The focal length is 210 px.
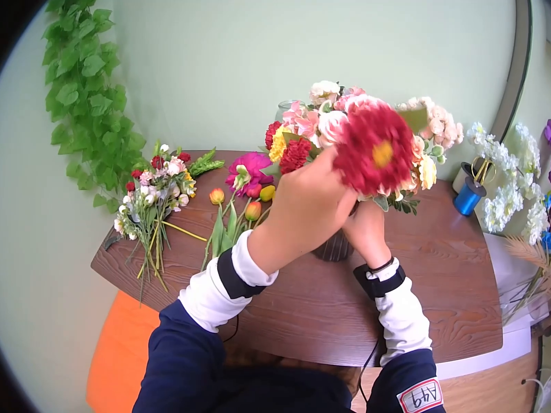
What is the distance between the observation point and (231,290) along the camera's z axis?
0.215m

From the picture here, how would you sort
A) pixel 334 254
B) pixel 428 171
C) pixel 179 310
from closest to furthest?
pixel 428 171 → pixel 179 310 → pixel 334 254

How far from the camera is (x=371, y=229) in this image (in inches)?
11.70

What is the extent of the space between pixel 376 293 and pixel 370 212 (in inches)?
5.13

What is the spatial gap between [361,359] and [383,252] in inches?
8.26

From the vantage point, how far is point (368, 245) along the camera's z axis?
29.4cm

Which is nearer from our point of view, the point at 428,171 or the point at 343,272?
the point at 428,171

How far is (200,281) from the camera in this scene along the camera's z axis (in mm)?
231

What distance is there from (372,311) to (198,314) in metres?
0.317

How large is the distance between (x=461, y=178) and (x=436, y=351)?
22.02 inches

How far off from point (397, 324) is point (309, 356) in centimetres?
17.0

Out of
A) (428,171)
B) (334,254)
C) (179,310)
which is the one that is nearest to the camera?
(428,171)

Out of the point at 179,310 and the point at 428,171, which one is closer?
the point at 428,171

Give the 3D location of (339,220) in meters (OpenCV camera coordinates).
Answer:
(0.061, 0.013, 0.196)

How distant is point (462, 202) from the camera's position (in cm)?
47.4

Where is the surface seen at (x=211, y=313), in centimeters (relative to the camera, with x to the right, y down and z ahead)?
(-8.0, 12.9, 22.7)

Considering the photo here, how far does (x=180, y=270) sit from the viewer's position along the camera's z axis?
455 millimetres

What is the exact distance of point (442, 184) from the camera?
596 mm

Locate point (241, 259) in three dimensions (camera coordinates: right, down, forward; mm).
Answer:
(-35, 54, 214)

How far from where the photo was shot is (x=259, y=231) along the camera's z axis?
21.9 centimetres

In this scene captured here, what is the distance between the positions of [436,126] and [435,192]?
1.098ft

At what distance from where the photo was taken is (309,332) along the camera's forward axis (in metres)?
0.343

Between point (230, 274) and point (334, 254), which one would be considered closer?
point (230, 274)
